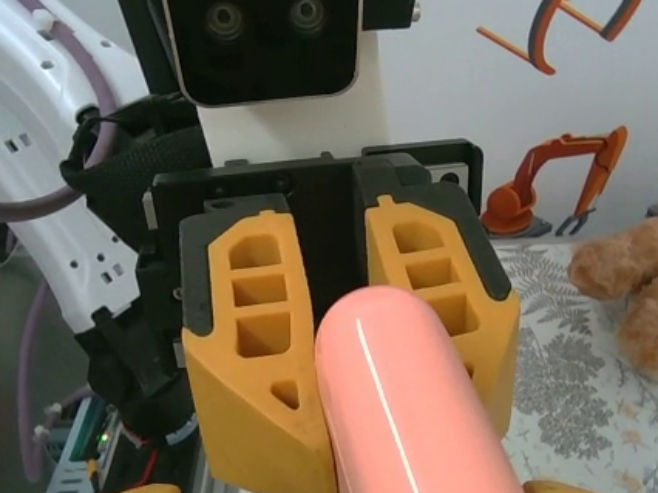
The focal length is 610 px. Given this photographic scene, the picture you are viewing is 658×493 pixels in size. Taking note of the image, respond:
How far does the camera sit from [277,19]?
0.443 feet

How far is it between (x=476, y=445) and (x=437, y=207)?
0.08 metres

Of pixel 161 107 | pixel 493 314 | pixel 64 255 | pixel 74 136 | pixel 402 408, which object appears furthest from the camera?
pixel 64 255

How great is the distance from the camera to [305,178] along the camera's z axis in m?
0.16

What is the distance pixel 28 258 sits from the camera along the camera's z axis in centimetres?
74.8

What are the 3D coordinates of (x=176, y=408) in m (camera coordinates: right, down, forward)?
(-0.121, 0.129, 0.479)

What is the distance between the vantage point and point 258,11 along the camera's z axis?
13.3 cm

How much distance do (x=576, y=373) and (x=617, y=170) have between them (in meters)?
0.31

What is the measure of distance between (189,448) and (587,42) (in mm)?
572

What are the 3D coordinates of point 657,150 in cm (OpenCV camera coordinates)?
(39.7, -11.6, 73.0)

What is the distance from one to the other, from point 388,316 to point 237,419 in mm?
36

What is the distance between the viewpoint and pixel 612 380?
0.55 meters

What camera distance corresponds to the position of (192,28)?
0.13 meters

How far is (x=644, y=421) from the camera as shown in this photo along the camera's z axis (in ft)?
1.67

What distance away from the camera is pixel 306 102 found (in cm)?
16.5

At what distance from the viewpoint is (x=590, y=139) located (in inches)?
28.44

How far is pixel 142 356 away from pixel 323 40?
1.145 ft

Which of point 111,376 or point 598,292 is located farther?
point 598,292

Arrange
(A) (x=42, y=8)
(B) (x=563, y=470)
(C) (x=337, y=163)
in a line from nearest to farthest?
(C) (x=337, y=163), (A) (x=42, y=8), (B) (x=563, y=470)

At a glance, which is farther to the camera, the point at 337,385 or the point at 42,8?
the point at 42,8

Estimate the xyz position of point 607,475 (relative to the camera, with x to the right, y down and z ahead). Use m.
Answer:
(0.226, 0.185, 0.472)

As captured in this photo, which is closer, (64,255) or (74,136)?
(74,136)

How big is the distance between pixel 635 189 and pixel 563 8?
261 mm
